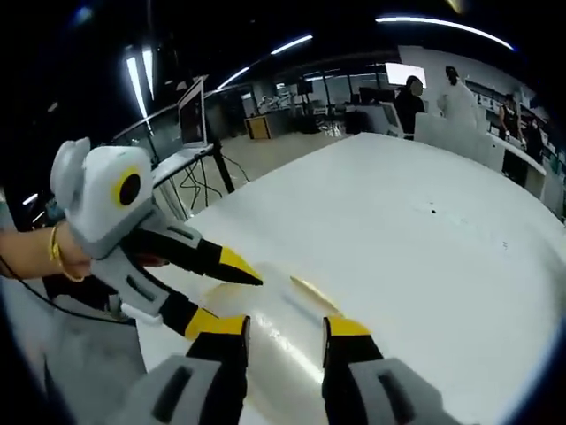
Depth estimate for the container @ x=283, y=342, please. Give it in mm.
The distance between the lens and the container @ x=283, y=342 is 193 mm.
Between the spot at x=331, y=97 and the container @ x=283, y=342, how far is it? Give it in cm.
Straight-line distance, the container @ x=283, y=342 to the spot at x=331, y=97: 478.2 cm.
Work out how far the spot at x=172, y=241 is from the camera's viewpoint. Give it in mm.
Measured from the camera, the spot at x=172, y=241 is 148 mm away.
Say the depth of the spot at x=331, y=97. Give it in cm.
The spot at x=331, y=97 is at a depth of 356.9 cm.
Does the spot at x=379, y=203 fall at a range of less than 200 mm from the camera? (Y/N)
N
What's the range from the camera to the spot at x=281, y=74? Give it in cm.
The camera sees the spot at x=281, y=74 at a depth of 389.7 cm.
